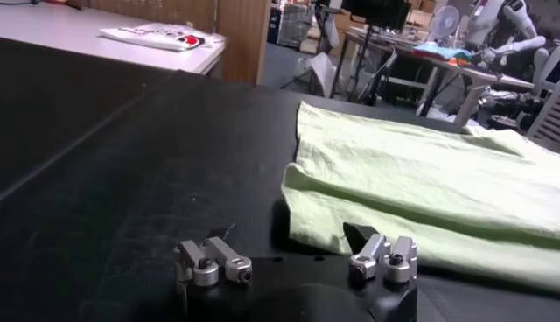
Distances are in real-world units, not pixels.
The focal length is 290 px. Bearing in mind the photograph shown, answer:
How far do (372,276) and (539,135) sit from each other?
1687 mm

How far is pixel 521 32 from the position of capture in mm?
2275

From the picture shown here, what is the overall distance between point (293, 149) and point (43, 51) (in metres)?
0.491

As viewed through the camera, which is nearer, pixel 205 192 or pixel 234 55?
pixel 205 192

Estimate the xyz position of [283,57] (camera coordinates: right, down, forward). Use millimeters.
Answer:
(62, -1863, 5105)

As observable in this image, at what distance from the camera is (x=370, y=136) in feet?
1.445

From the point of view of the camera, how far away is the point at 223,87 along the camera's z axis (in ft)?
1.698

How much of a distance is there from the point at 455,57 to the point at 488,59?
0.935 m

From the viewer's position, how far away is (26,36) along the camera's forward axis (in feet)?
1.913

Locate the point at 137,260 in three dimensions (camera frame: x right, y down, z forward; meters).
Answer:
(-0.092, 0.063, 0.184)

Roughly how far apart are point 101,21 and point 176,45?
0.330 metres

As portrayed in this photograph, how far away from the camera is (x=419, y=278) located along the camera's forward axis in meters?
0.210

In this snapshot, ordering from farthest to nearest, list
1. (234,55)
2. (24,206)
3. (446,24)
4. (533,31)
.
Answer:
(446,24) → (533,31) → (234,55) → (24,206)

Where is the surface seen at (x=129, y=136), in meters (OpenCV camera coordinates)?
(-0.166, -0.028, 0.315)

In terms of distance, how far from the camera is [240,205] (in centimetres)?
25.2

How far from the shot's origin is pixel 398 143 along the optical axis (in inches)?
17.18

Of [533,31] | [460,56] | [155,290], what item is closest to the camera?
[155,290]

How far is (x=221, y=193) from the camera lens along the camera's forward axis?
26.0cm

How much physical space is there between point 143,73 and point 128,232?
0.382 meters

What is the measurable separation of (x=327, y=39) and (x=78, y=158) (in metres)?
3.840

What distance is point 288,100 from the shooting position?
0.520 m

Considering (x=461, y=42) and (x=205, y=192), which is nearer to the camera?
(x=205, y=192)
